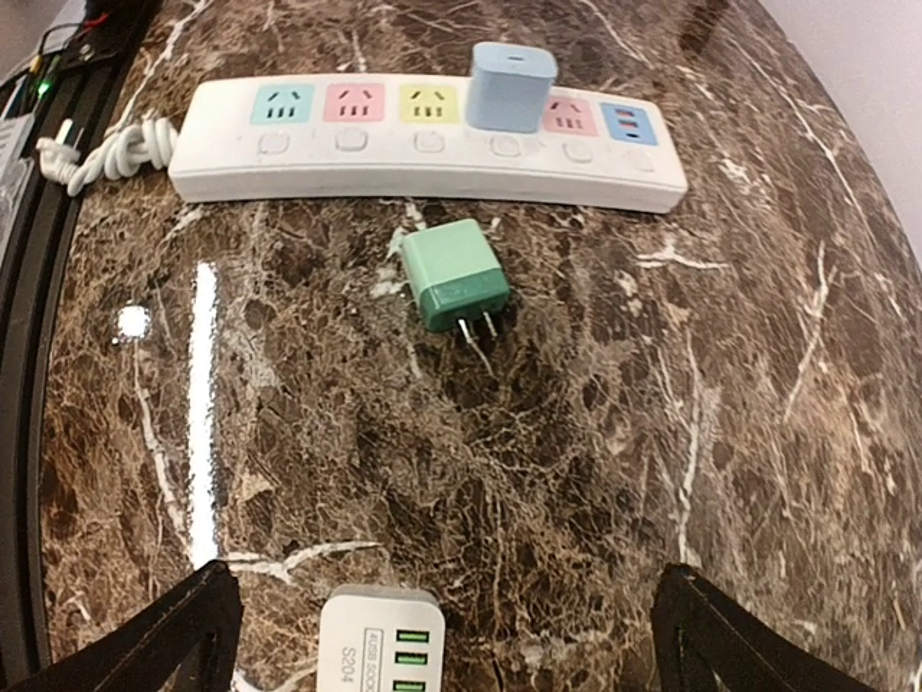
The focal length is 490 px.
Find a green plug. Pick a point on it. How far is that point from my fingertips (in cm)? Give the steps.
Where the fingertips would meet: pixel (449, 598), depth ≈ 9.4 cm
Green plug: pixel (458, 284), depth ≈ 22.5 cm
Forward = object depth - fingertip depth = 22.5 - 9.4 = 13.1 cm
Right of the fingertips ≈ 0.5 cm
Down from the fingertips ≈ -8.0 cm
Straight-line distance = sqrt(forward^2 + right^2 + down^2) = sqrt(13.1^2 + 0.5^2 + (-8.0)^2) = 15.4 cm
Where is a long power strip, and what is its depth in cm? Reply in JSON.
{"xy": [296, 136], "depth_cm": 24.1}
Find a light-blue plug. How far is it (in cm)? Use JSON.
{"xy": [513, 78], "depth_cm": 22.2}
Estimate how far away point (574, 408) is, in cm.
24.0
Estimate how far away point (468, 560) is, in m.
0.210
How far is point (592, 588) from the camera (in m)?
0.211
